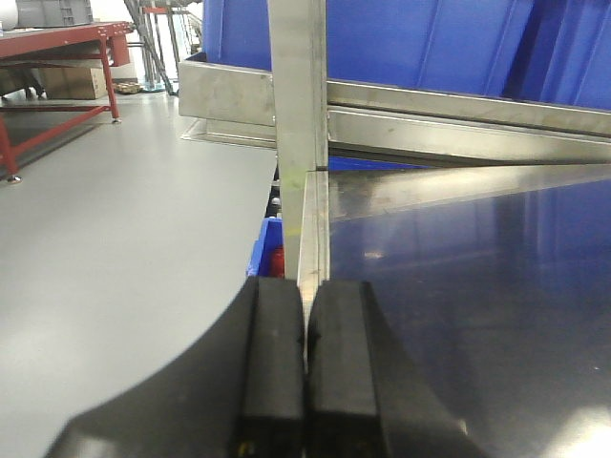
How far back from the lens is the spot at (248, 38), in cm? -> 65.9
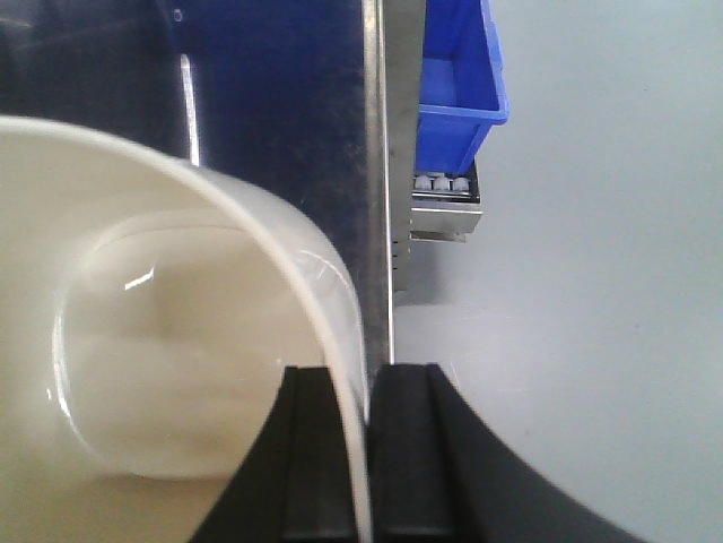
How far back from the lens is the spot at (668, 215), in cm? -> 127.9
